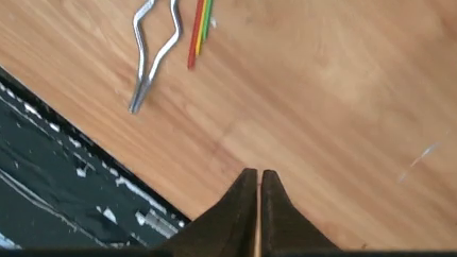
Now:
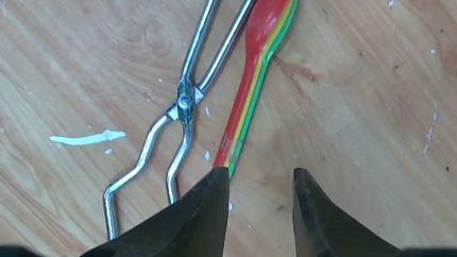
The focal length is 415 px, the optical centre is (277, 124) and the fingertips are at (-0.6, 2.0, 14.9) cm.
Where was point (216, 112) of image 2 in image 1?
out of view
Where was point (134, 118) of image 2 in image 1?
out of view
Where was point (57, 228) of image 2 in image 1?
[108, 52]
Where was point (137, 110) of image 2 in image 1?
out of view
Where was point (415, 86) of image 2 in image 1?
out of view
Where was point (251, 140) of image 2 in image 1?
out of view
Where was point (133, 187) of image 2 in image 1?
[150, 17]
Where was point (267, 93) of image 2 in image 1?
out of view
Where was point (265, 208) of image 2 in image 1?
[237, 23]
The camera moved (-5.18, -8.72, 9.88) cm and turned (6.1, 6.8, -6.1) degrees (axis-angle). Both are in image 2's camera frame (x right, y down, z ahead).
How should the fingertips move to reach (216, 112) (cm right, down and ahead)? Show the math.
Match in image 1: out of view, so can't triangulate
Depth ≈ 19.0 cm
Right of the camera = (x − centre x) × depth ÷ focal length = (216 − 277) × 19.0 ÷ 415 = -2.8 cm
Down from the camera = (y − centre y) × depth ÷ focal length = (112 − 124) × 19.0 ÷ 415 = -0.5 cm
From the fingertips = (right, down, depth) − fingertips = (-2.8, -0.5, 19.0) − (-0.6, 2.0, 14.9) = (-2.2, -2.5, 4.1) cm
Would closing now pinch that exact spot? no
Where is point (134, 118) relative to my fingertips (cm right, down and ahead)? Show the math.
Match in image 1: out of view, so can't triangulate
Depth ≈ 18.8 cm
Right of the camera = (x − centre x) × depth ÷ focal length = (134 − 277) × 18.8 ÷ 415 = -6.5 cm
Down from the camera = (y − centre y) × depth ÷ focal length = (118 − 124) × 18.8 ÷ 415 = -0.3 cm
From the fingertips = (right, down, depth) − fingertips = (-6.5, -0.3, 18.8) − (-0.6, 2.0, 14.9) = (-5.9, -2.3, 3.9) cm
Would closing now pinch that exact spot? no
